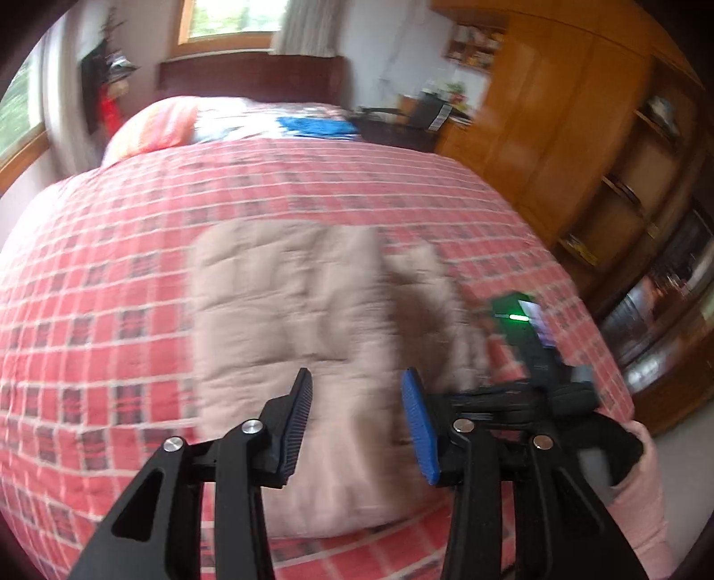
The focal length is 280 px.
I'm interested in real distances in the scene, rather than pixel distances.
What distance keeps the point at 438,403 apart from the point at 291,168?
1.828ft

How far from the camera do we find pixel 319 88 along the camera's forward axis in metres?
1.991

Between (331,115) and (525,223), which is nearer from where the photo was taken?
(525,223)

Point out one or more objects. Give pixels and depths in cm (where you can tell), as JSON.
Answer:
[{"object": "red plaid quilted bedspread", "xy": [112, 277]}, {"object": "beige quilted puffer jacket", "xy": [286, 304], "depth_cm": 23.3}]

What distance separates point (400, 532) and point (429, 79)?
3407 millimetres

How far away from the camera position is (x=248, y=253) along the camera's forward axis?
0.842 ft

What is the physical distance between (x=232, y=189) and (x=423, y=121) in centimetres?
216.0

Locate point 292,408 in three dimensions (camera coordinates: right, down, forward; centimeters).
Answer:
(-2.2, 3.7, 8.9)

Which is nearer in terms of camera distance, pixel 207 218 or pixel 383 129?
pixel 207 218

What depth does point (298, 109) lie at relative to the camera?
5.756ft

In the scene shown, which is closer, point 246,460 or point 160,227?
point 246,460

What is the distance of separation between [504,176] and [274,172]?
1.659 metres

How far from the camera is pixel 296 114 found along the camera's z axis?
1.679 metres

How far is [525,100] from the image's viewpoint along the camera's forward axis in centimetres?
112.8

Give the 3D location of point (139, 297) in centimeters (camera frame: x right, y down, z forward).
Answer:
(-27.8, -0.7, 27.0)

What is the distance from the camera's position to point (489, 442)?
0.219 ft

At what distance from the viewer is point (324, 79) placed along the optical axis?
1929 millimetres

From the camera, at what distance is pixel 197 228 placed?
361 mm
